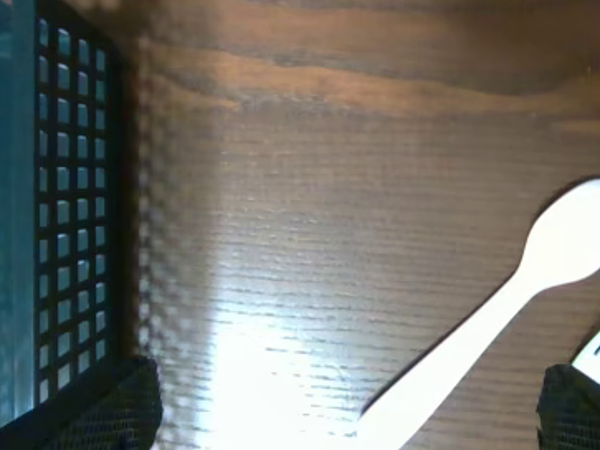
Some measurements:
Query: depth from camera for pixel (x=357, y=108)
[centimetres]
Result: 24 cm
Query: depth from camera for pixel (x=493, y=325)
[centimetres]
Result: 23 cm
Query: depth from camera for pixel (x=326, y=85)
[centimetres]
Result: 24 cm
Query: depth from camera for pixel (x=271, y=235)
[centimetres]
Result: 25 cm
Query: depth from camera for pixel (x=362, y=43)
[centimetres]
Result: 23 cm
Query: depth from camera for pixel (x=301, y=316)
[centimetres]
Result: 25 cm
